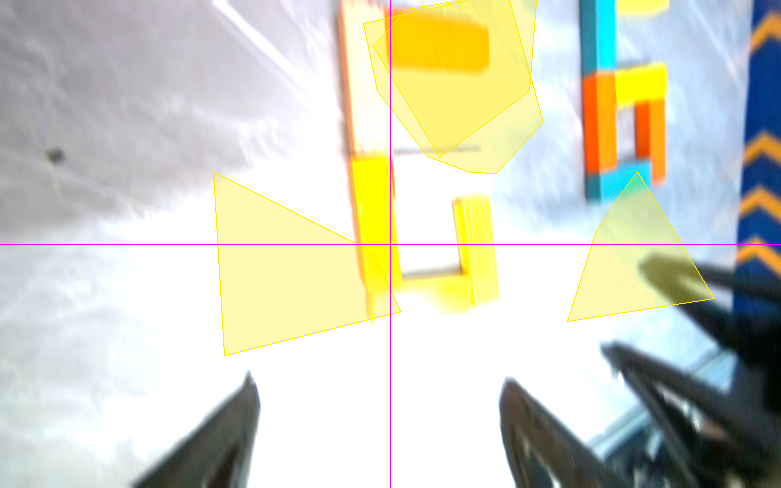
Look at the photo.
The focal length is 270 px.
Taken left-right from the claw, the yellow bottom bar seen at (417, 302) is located 29 millimeters to the right.
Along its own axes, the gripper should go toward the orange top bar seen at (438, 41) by 41 millimeters to the right and 119 millimeters up.
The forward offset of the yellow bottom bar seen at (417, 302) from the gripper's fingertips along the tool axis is 110 millimeters.
